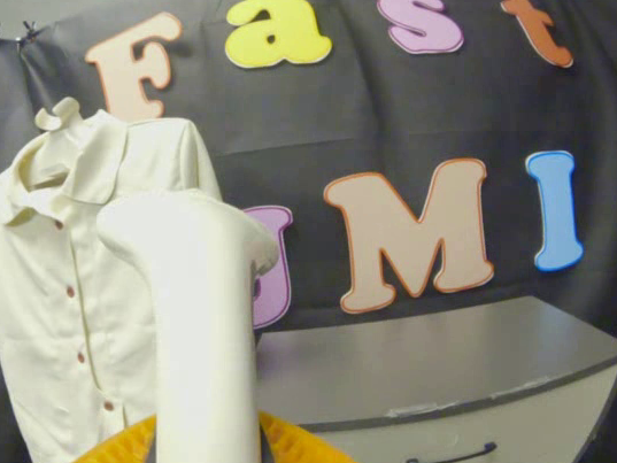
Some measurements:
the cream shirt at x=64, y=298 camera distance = 41.1 cm.
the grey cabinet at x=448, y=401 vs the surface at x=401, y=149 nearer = The grey cabinet at x=448, y=401.
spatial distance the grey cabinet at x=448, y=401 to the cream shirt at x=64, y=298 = 49.0 cm.
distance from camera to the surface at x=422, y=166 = 77.1 cm.
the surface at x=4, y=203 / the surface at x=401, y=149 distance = 74.1 cm.
